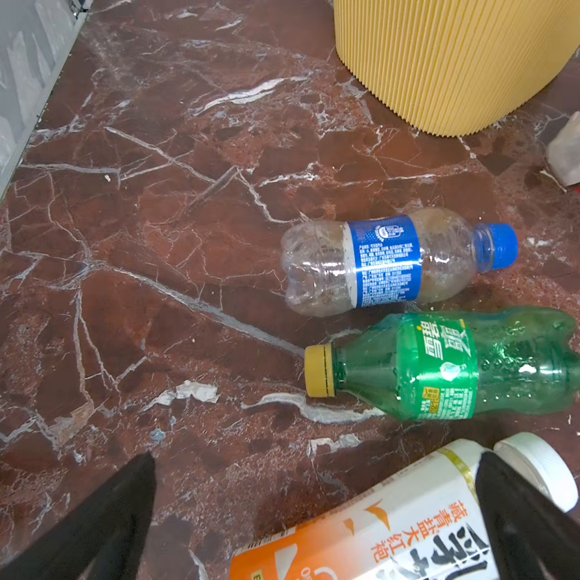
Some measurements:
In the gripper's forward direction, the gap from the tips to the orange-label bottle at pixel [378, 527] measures 1.4 inches.
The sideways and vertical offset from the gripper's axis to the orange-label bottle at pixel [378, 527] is 1.3 inches to the right and 3.4 inches down.
